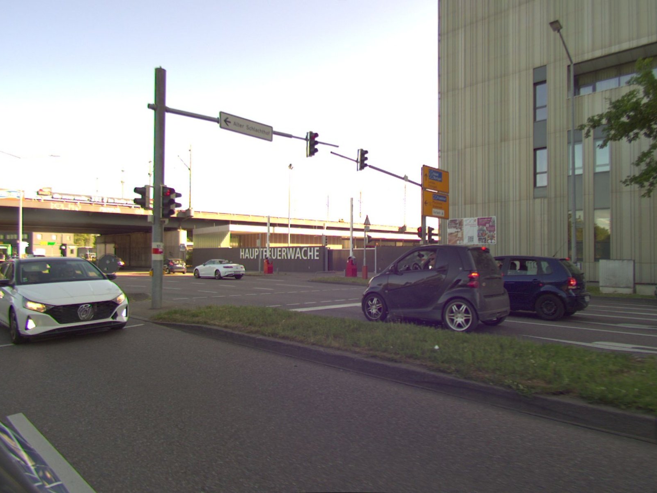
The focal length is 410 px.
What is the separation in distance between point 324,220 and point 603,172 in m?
48.3

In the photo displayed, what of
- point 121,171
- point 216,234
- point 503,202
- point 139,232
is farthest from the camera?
point 121,171

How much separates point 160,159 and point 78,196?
4157 centimetres

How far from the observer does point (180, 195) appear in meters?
11.3

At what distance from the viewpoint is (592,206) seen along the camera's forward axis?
72.7 ft

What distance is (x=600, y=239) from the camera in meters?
22.0

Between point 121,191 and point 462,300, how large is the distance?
70.1 m

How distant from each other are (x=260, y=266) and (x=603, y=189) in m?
30.8

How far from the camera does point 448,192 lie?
2222cm

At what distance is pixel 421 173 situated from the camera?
21279mm

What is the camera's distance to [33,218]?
44890 millimetres

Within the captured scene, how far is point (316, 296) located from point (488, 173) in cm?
1684

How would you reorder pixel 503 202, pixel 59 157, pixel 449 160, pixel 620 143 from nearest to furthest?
pixel 620 143, pixel 503 202, pixel 449 160, pixel 59 157

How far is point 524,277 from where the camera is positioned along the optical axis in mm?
9136

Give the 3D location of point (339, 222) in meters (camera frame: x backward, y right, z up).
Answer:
(-71.16, 2.06, 4.02)

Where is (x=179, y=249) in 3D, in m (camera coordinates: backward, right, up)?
(-53.25, -18.98, -0.40)

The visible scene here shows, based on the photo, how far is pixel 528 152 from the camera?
966 inches

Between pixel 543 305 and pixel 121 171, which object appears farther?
pixel 121 171

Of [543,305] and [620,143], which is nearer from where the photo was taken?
[543,305]

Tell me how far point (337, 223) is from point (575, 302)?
6112 cm

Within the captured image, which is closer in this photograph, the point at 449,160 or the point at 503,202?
the point at 503,202

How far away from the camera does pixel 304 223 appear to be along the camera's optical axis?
64885mm

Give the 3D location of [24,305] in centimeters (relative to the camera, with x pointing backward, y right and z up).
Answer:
(-767, -550, -105)
